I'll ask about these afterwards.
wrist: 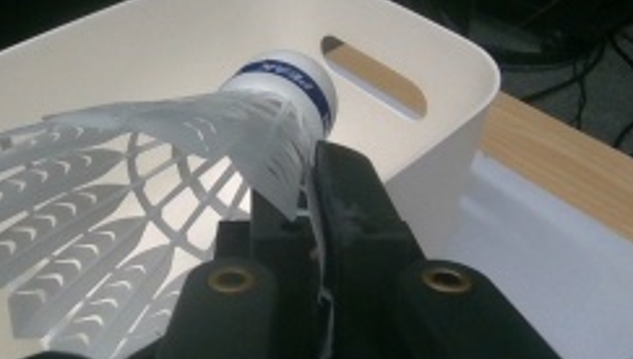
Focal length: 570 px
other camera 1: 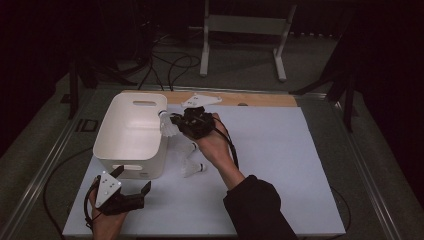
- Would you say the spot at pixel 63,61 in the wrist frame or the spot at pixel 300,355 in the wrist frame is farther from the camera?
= spot at pixel 63,61 in the wrist frame
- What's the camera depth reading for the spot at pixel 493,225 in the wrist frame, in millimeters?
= 384
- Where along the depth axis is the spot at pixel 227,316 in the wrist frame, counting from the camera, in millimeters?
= 67
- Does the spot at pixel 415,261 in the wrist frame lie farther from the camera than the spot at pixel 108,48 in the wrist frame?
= no
